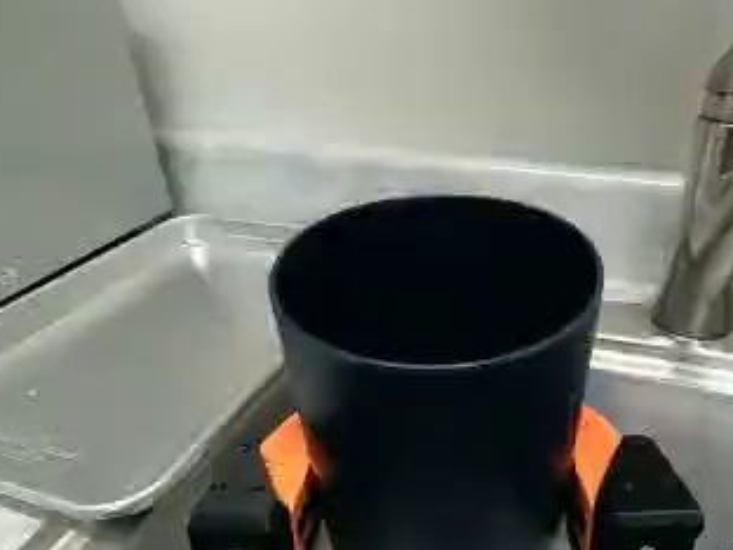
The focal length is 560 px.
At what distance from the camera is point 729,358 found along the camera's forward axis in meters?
0.352

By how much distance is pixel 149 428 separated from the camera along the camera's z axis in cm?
35.0

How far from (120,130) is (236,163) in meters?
0.101

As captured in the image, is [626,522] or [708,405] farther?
[708,405]

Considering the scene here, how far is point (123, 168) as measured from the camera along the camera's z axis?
53.4cm

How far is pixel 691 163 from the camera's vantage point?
1.112ft

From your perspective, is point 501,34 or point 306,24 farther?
point 306,24

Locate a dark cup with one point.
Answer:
(449, 433)

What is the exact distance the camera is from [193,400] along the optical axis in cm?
37.2

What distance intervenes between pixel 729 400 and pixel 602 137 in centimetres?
22.9

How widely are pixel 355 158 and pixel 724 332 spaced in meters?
0.338

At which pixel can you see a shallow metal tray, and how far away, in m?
(90, 379), 0.406 m

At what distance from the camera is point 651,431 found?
0.368 metres

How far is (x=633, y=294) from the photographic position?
43.7 cm

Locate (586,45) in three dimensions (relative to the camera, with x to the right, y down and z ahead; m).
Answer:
(0.169, -0.176, 0.427)

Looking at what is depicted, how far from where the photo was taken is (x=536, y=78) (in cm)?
45.2

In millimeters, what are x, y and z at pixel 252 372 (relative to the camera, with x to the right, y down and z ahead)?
(-76, 68, 393)

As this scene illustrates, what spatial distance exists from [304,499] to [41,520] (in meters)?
0.219

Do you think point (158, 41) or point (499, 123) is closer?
point (499, 123)
